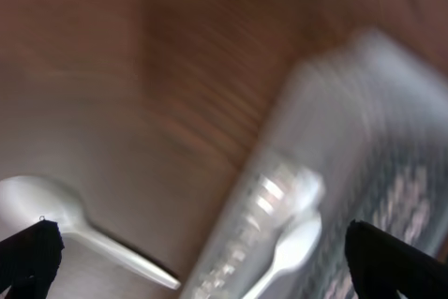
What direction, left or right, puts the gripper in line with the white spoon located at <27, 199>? Left
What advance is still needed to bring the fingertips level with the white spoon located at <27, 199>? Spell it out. Twelve centimetres
